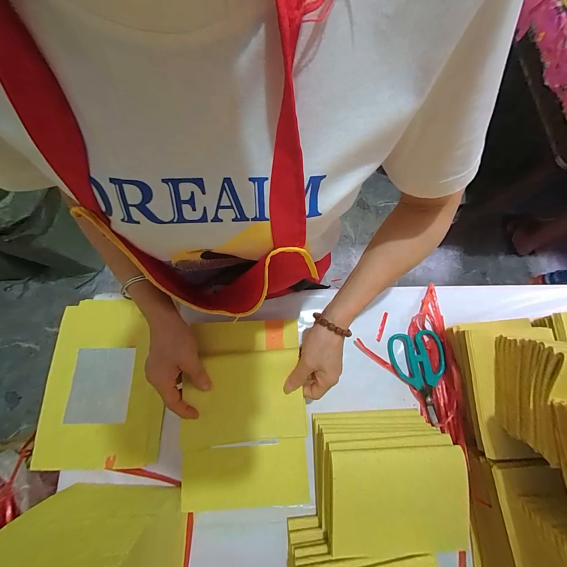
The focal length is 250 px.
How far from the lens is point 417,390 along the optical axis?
1.240 feet

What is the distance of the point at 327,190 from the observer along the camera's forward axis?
174mm

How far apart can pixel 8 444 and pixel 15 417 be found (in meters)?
0.15

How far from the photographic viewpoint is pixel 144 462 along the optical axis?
0.34 meters

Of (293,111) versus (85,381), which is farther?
(85,381)

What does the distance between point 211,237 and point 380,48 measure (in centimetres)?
14.9

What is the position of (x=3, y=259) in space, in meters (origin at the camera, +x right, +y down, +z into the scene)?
(-1.349, -0.114, 1.184)

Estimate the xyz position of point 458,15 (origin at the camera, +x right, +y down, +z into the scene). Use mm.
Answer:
(91, -139, 128)

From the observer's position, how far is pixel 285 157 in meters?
0.15

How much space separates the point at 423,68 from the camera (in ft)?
0.47

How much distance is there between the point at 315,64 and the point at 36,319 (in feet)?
5.89

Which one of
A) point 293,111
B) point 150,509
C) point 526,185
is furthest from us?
point 526,185

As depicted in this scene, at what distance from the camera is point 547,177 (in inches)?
53.17

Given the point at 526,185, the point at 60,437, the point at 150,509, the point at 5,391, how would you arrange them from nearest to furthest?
the point at 150,509
the point at 60,437
the point at 5,391
the point at 526,185

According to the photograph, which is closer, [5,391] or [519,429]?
[519,429]

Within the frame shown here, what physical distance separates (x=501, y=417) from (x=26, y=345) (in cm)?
185.1

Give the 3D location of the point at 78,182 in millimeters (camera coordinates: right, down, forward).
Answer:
(-133, -65, 160)

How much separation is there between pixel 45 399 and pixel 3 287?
1486 millimetres

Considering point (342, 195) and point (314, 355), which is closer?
point (342, 195)

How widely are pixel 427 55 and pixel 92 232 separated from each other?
36.5 centimetres

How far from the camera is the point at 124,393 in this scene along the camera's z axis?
368mm

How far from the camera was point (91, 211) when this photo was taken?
0.586ft

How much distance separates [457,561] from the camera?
1.086 feet
